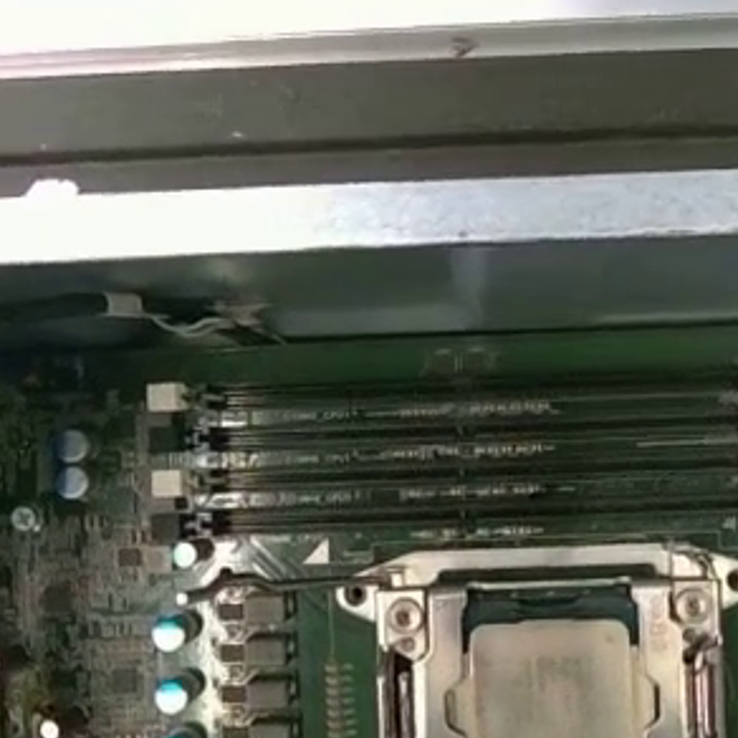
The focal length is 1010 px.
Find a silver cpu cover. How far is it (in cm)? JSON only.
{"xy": [574, 658], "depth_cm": 23.8}
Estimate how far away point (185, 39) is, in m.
0.28
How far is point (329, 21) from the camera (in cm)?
27.8
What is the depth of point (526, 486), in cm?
24.6
